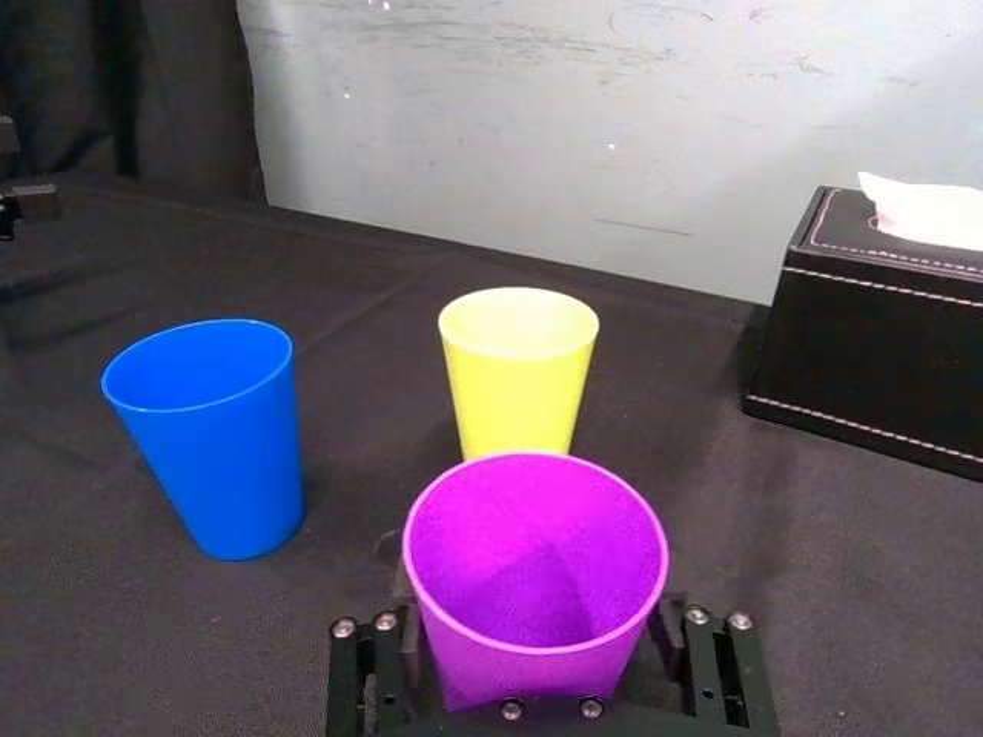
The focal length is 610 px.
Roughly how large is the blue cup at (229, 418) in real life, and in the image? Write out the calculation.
Physical span ≈ 9.4 cm
Opposite edges: (174, 328), (297, 528)
Span in pixels = sqrt((297 - 174)^2 + (528 - 328)^2) = 235 px
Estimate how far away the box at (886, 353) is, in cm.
29.0
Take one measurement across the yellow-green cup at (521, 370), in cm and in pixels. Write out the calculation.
Physical span ≈ 5.4 cm
Opposite edges: (449, 375), (588, 366)
Span in pixels = sqrt((588 - 449)^2 + (375 - 366)^2) = 139 px
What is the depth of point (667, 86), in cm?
64.1
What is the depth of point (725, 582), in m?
0.236
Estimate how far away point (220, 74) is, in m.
0.772
